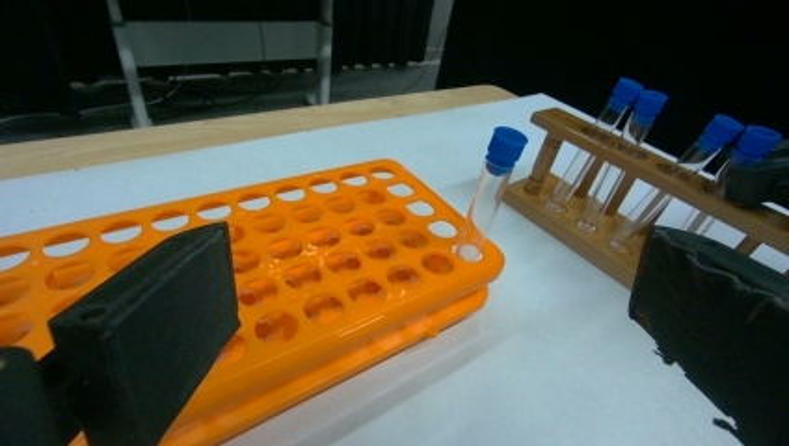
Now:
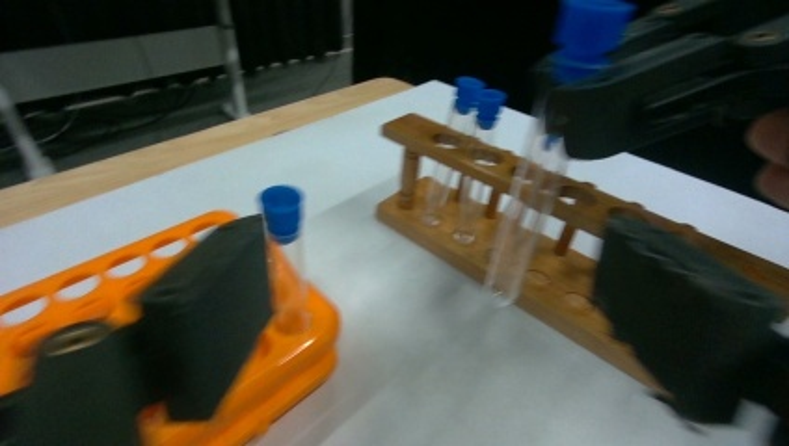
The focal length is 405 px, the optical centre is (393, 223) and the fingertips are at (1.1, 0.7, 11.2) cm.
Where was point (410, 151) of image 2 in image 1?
[552, 139]
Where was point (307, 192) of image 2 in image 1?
[438, 166]
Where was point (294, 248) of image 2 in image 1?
[501, 181]
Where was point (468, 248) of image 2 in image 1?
[590, 235]
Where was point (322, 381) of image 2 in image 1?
[470, 314]
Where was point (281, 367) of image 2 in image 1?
[457, 285]
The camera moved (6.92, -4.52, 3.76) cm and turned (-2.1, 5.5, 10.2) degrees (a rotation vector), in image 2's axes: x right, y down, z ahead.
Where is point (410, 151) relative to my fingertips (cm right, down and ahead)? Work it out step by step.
Match in image 1: (552, 139)
Lens distortion: small
Without the rotation = (552, 139) rotated by (2.1, -5.5, -10.2) degrees = (492, 103)
Shift in x = 492 - 410 = 82 px
Pixels from centre = 492 - 393 = 99 px
Depth = (focal length * move right - pixels from centre * move ahead) / shift = (405 * 6.92 - 99 * 3.76) / 82 = (2802.6 - 372.24) / 82 = 2430.36 / 82 = 29.6 cm
Right of the camera = (x - centre x) * depth / focal length = (410 - 393) * 29.6 / 405 = 1.2 cm
Down from the camera = (y - centre y) * depth / focal length = (151 - 223) * 29.6 / 405 = -5.3 cm
From the fingertips = (right, down, depth) - fingertips = (1.2, -5.3, 29.6) - (1.1, 0.7, 11.2) = (0.1, -6.0, 18.4) cm
Is that point where the fingertips would close? no
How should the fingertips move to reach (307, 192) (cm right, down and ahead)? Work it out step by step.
Match in image 1: (438, 166)
Lens distortion: small
Without the rotation = (438, 166) rotated by (2.1, -5.5, -10.2) degrees = (387, 148)
Shift in x = 387 - 307 = 80 px
Pixels from centre = 387 - 393 = -6 px
Depth = (focal length * move right - pixels from centre * move ahead) / shift = (405 * 6.92 - (-6) * 3.76) / 80 = (2802.6 - (-22.56)) / 80 = 2825.16 / 80 = 35.3 cm
Right of the camera = (x - centre x) * depth / focal length = (307 - 393) * 35.3 / 405 = -7.5 cm
Down from the camera = (y - centre y) * depth / focal length = (192 - 223) * 35.3 / 405 = -2.7 cm
From the fingertips = (right, down, depth) - fingertips = (-7.5, -2.7, 35.3) - (1.1, 0.7, 11.2) = (-8.6, -3.4, 24.1) cm
Is that point where the fingertips would close? no
